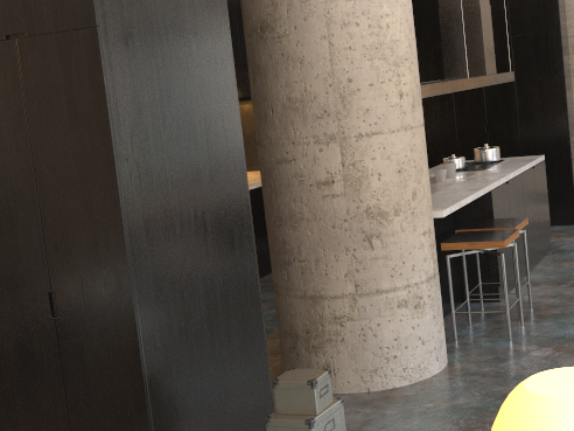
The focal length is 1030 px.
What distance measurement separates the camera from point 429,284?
645 cm

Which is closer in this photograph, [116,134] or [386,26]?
[116,134]

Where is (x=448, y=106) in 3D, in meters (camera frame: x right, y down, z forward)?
(1.87, -1.26, 11.87)

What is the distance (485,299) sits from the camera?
749cm

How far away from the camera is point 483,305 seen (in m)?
8.17

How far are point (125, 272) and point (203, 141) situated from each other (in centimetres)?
77

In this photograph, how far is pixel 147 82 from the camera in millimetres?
3983

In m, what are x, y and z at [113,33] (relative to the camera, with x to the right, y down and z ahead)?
(-0.63, -0.66, 3.80)

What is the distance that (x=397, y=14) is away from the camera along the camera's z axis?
244 inches

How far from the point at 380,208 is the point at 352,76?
804 mm

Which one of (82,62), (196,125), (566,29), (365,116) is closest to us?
(82,62)

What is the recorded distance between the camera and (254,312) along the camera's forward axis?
4685 mm

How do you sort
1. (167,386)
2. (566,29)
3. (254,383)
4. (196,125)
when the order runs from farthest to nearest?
(566,29), (254,383), (196,125), (167,386)

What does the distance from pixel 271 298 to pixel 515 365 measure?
3355 millimetres

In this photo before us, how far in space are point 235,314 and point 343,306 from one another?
182 centimetres

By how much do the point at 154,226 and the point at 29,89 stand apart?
68 cm

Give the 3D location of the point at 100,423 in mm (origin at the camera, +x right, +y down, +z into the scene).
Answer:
(-704, 788, 3987)

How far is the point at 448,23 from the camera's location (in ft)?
30.7

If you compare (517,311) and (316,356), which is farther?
(517,311)

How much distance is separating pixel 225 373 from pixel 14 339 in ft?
2.89

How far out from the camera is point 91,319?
12.9ft

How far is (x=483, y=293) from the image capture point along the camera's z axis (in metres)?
8.26
